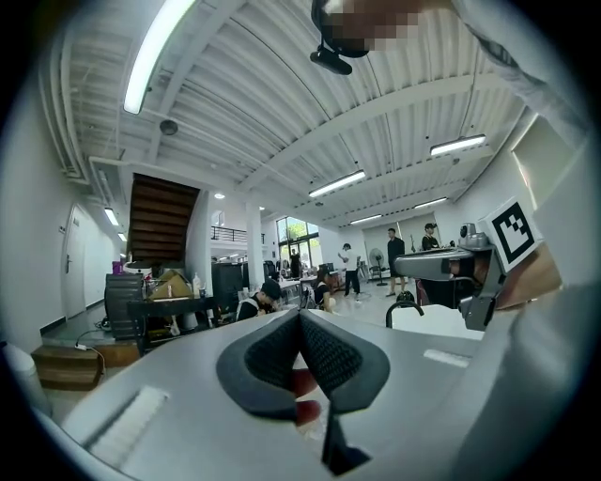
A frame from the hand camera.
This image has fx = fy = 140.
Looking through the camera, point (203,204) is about 2.38 m away.
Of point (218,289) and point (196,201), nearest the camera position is point (218,289).
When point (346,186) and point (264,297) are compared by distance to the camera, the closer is point (264,297).
